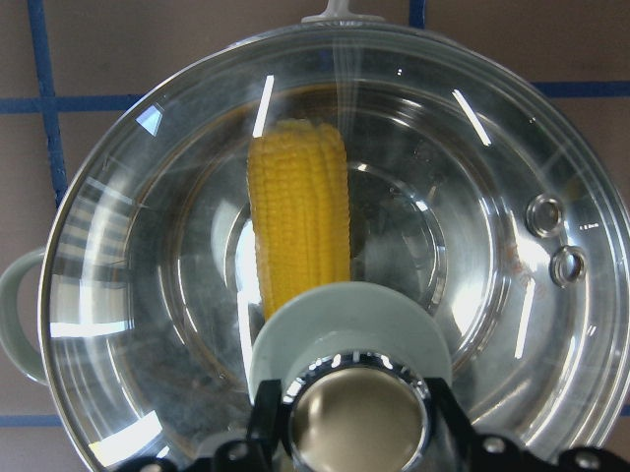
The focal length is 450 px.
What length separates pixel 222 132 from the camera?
0.199 metres

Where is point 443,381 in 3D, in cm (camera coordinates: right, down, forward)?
(4.1, 4.9, 15.1)

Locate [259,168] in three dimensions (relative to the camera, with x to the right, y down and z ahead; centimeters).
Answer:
(-2.9, -3.1, 21.6)

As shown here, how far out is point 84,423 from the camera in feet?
0.635

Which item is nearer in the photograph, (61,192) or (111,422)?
(111,422)

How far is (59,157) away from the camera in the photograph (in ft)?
1.003

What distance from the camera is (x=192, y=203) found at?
0.759ft

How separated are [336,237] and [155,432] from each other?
0.414ft

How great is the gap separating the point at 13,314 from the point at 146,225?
0.233 ft

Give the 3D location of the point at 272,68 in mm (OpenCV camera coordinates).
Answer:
(-19, -63, 174)

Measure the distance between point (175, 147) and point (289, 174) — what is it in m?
0.052

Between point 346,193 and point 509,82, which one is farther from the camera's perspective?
point 346,193

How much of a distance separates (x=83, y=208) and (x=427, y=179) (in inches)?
6.94

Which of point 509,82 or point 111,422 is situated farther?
point 111,422

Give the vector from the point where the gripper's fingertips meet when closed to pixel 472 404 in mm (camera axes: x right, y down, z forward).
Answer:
(71, 33, 87)

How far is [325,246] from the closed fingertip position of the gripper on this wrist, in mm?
82

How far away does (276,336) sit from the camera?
15.6 cm

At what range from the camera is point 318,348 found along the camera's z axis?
0.487 feet

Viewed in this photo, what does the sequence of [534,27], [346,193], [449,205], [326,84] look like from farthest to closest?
[534,27], [449,205], [346,193], [326,84]

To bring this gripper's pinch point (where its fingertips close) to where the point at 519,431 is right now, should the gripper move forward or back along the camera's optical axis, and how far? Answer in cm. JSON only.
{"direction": "forward", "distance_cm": 5.5}

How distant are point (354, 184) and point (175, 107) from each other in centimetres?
12.8

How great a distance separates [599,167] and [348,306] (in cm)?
11.1

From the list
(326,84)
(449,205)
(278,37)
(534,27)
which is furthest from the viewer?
(534,27)

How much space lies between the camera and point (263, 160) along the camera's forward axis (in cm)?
21.4

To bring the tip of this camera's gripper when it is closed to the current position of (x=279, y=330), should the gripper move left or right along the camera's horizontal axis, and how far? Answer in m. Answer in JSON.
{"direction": "left", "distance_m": 0.025}

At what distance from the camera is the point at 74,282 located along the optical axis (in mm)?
188

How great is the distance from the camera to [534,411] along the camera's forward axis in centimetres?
21.3
